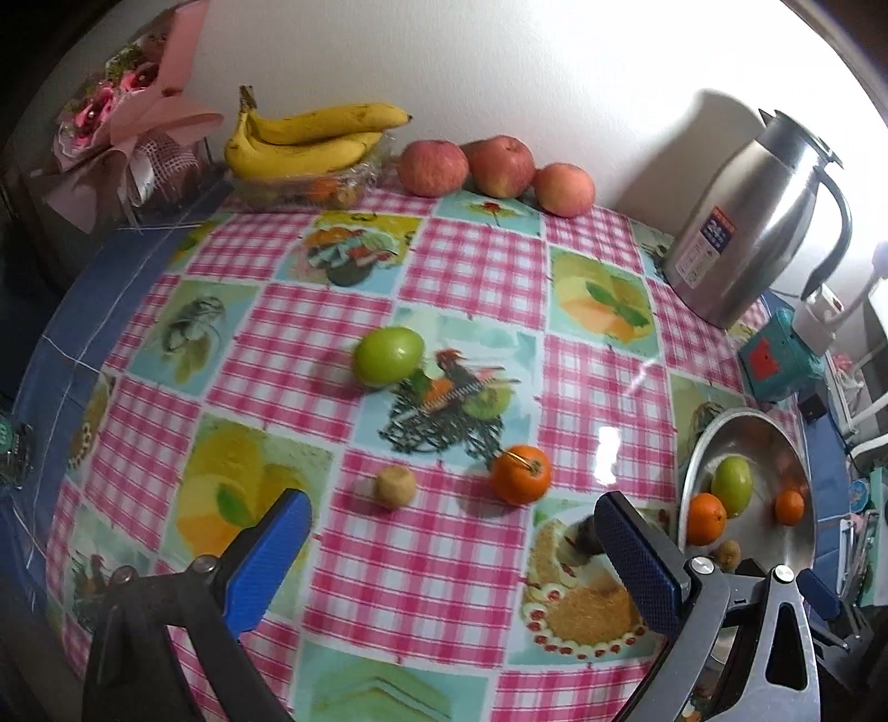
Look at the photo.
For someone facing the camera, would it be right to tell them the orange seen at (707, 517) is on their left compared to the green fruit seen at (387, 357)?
yes
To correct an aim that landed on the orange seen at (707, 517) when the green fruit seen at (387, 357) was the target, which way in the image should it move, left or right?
left
